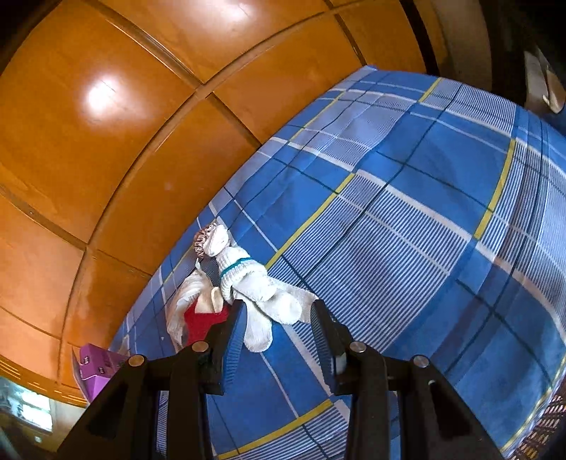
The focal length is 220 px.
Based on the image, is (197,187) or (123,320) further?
(123,320)

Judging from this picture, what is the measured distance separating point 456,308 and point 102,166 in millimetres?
506

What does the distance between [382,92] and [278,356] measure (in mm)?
416

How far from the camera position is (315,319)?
0.10m

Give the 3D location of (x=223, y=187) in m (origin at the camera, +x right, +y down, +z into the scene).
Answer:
(-0.105, -0.112, 0.389)

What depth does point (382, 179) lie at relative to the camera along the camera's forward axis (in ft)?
0.68

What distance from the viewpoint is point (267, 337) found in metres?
0.19

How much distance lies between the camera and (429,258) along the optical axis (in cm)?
14.9

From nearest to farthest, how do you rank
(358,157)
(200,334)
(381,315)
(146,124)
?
(381,315) < (200,334) < (358,157) < (146,124)

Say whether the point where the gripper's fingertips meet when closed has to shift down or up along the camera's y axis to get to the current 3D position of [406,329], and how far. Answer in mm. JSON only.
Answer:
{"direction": "down", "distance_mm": 26}

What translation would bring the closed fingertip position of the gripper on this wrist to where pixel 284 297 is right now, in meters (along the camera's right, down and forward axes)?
(0.004, 0.009, 0.067)

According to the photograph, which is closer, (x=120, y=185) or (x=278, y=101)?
(x=120, y=185)

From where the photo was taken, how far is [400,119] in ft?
0.73

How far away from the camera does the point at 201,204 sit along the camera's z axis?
1.365 feet

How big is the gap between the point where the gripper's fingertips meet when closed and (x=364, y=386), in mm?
79

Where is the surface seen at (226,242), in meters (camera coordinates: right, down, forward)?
(-0.068, -0.006, 0.275)

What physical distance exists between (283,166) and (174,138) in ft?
0.67

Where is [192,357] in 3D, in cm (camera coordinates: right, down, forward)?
(-3.1, 4.0, 6.7)

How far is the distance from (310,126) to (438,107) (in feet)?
0.71

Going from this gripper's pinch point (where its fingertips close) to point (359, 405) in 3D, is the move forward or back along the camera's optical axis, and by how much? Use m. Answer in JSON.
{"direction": "back", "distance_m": 0.081}

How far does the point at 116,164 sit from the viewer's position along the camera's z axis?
0.28 meters

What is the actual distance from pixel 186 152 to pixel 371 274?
35.8cm

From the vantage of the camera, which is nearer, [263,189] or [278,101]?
[263,189]

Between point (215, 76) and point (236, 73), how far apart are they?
0.128 feet

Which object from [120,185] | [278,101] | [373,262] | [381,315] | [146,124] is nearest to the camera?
[381,315]

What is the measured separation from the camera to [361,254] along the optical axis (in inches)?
7.48

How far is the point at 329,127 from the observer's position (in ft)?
0.97
